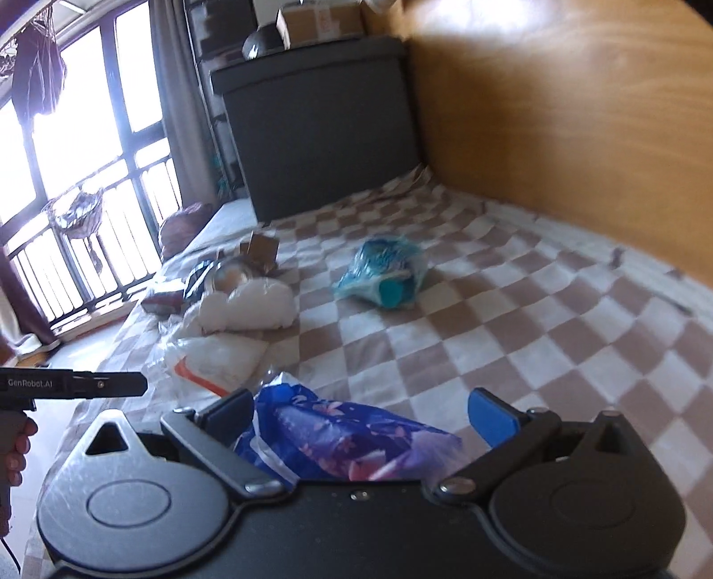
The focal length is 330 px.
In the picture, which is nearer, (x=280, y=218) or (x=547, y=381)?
(x=547, y=381)

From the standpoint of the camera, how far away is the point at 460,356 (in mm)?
230

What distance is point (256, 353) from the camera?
0.273m

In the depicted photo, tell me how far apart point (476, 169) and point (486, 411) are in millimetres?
457

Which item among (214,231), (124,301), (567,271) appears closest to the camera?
(567,271)

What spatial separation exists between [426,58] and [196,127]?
5.115 ft

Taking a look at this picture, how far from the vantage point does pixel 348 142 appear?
57.4cm

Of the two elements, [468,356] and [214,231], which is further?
[214,231]

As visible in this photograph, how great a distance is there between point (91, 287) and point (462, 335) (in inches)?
105.30

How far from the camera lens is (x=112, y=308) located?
6.217 feet

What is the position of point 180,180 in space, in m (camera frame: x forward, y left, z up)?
(1.616, 1.082, 0.753)

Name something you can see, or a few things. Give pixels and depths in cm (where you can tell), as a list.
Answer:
- dark grey headboard (321, 133): 55.6 cm
- blue-purple flowered packet (351, 440)

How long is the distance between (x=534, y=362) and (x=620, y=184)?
0.191 meters

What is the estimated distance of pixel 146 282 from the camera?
6.456 feet

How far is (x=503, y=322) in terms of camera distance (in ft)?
0.816

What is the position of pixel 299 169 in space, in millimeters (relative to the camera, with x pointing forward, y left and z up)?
(580, 124, 263)

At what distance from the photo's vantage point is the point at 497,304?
271mm

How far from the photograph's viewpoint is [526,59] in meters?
0.256
